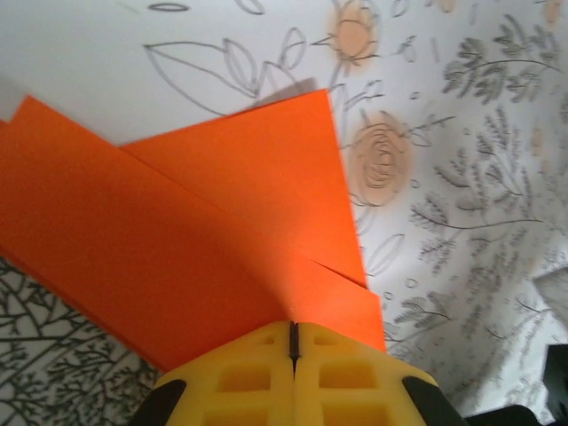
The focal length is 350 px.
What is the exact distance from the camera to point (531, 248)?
18.9 cm

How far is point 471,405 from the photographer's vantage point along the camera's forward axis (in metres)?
0.171

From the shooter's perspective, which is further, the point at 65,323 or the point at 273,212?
the point at 273,212

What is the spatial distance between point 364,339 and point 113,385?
2.98 inches

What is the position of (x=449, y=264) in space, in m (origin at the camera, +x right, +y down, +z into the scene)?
(0.067, 0.021, 0.142)

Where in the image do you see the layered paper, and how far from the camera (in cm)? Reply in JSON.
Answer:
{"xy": [205, 231], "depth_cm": 7.9}

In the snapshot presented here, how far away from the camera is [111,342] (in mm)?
71

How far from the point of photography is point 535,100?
0.169 metres

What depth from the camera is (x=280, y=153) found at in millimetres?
88

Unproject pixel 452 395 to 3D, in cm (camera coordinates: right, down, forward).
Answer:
(7.6, 8.4, 15.8)

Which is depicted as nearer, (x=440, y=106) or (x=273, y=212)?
(x=273, y=212)

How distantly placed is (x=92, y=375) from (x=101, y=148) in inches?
1.81

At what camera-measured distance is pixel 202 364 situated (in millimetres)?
70

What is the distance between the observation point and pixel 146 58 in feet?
0.224

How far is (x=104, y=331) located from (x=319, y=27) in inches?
3.50

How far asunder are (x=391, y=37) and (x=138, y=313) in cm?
10.5

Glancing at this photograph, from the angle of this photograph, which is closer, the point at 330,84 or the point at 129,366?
the point at 129,366

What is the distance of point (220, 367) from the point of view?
2.74 inches
